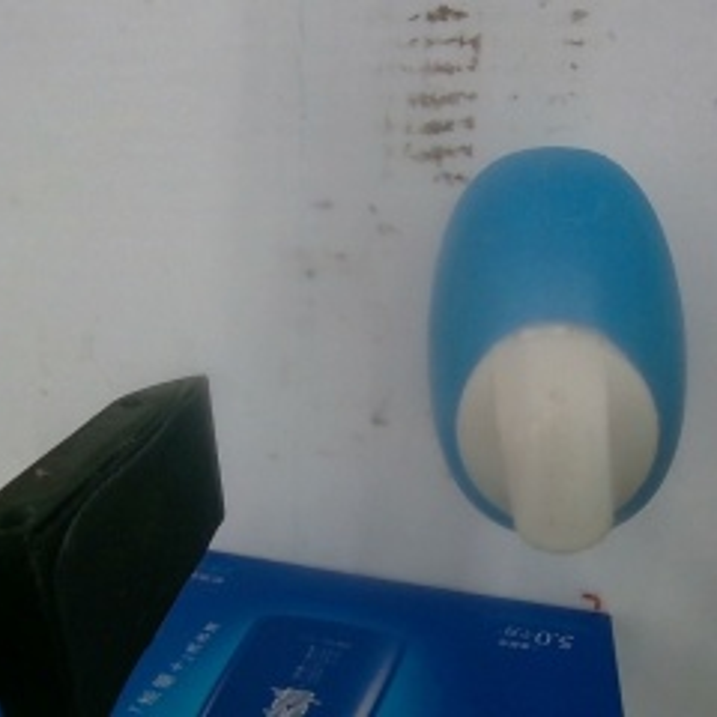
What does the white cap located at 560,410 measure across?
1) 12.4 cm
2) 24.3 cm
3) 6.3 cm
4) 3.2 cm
4)
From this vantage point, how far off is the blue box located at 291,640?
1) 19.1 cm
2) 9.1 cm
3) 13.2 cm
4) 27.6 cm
4)
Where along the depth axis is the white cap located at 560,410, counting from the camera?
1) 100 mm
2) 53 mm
1)
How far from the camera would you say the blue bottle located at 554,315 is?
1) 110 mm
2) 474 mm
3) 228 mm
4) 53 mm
1)
